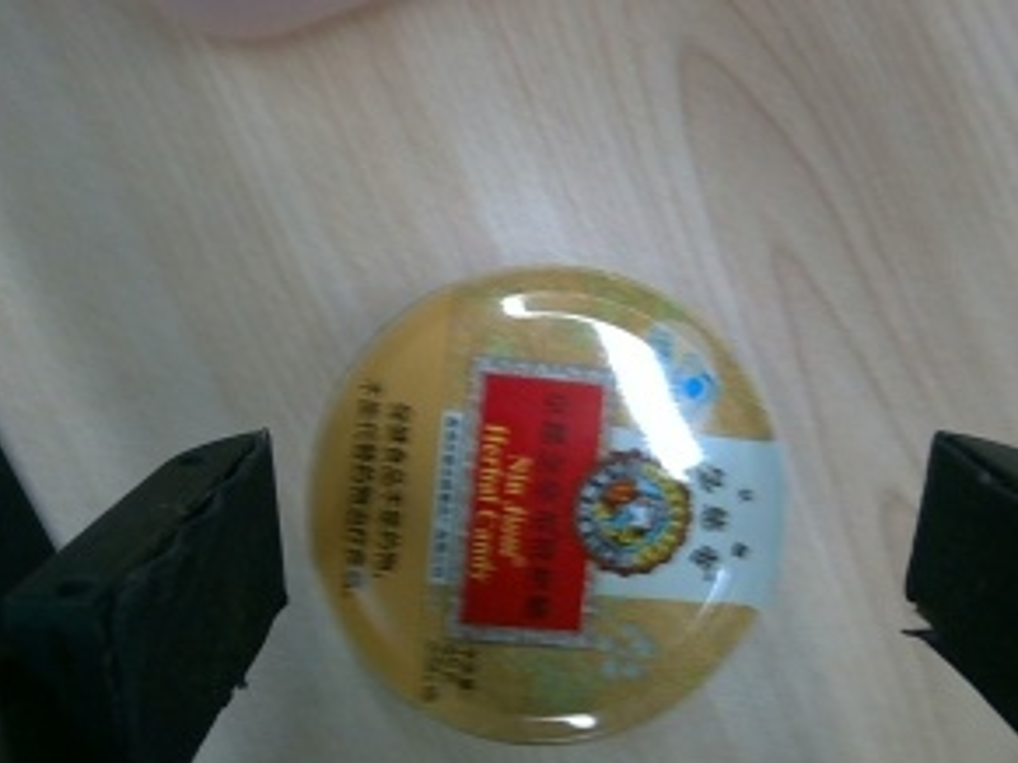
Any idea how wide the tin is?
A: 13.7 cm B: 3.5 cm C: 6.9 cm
C
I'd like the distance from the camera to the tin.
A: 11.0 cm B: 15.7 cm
A
